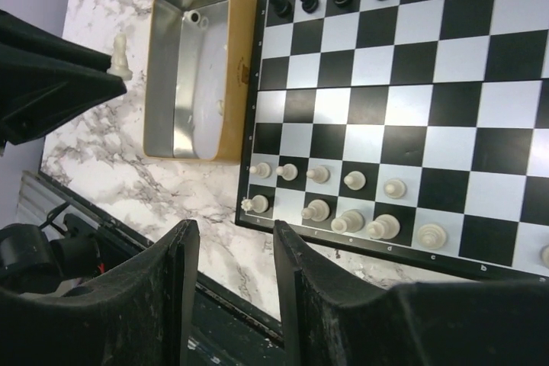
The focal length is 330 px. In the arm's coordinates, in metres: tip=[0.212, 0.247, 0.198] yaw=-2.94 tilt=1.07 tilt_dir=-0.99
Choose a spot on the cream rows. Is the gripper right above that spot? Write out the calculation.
Cream rows: pixel (348, 221)
Spot straight below the gripper: (346, 217)
Gap right in the image ≈ 0.002 m
Gap up in the image ≈ -0.002 m
Image right, in the arm's axes = (cos(yaw), sin(yaw)) = (cos(-2.94), sin(-2.94)) = (-0.980, -0.200)
Image up, in the arm's axes = (-sin(yaw), cos(yaw)) = (0.200, -0.980)
Move = gap right * image right + gap up * image up = 0.002 * (-0.980, -0.200) + (-0.002) * (0.200, -0.980) = (-0.002, 0.002) m
Target = tip + move = (0.212, 0.247) + (-0.002, 0.002) = (0.210, 0.249) m
Distance to move = sqrt((-0.002)^2 + 0.002^2) = 0.003 m
Lined up (within 0.02 m)? 0.003 < 0.02, so yes
